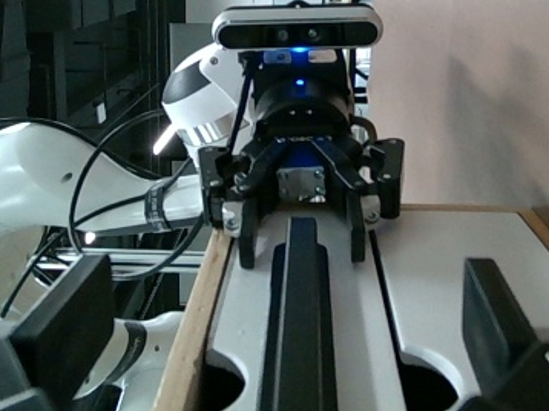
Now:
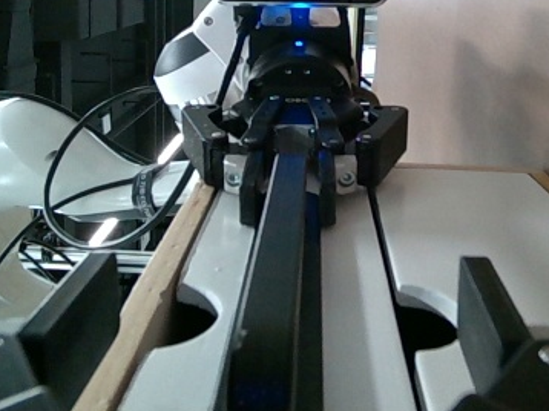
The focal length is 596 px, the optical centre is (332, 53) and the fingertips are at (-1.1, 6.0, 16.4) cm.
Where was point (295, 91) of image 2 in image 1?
[299, 130]
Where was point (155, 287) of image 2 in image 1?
[188, 355]
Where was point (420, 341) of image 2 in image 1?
[421, 403]
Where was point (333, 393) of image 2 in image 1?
out of view
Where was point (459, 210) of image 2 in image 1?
[454, 254]
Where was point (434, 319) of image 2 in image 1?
[434, 377]
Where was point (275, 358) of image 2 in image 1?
out of view
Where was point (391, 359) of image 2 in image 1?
out of view
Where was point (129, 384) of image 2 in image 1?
out of view
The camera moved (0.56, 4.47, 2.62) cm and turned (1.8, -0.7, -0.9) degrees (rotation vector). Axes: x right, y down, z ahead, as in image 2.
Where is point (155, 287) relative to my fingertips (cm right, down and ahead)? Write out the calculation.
Match in image 1: (188, 355)
Lens distortion: small
Without the rotation = (188, 355) rotated by (-1.8, 0.7, 0.9) degrees = (188, 376)
Parallax in y = 376 - 287 = 89 px
Pixels from centre = 376 - 53 = 323 px
Depth = (focal length * move down - pixels from centre * move ahead) / parallax = (596 * 4.47 - 323 * 2.62) / 89 = (2664.12 - 846.26) / 89 = 1817.86 / 89 = 20.4 cm
Right of the camera = (x - centre x) * depth / focal length = (155 - 332) * 20.4 / 596 = -6.1 cm
Down from the camera = (y - centre y) * depth / focal length = (287 - 53) * 20.4 / 596 = 8.0 cm
Offset = (right, down, depth) - fingertips = (-6.1, 8.0, 20.4) - (-1.1, 6.0, 16.4) = (-5.0, 2.0, 4.0) cm
Between the fingers? no
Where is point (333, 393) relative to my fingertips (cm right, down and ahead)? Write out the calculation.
Match in image 1: out of view, so can't triangulate
Estimated depth ≈ 16.2 cm
Right of the camera ≈ 0.0 cm
Down from the camera ≈ 9.4 cm
Offset = (right, down, depth) - fingertips = (0.0, 9.4, 16.2) - (-1.1, 6.0, 16.4) = (1.1, 3.4, -0.2) cm
Between the fingers? no
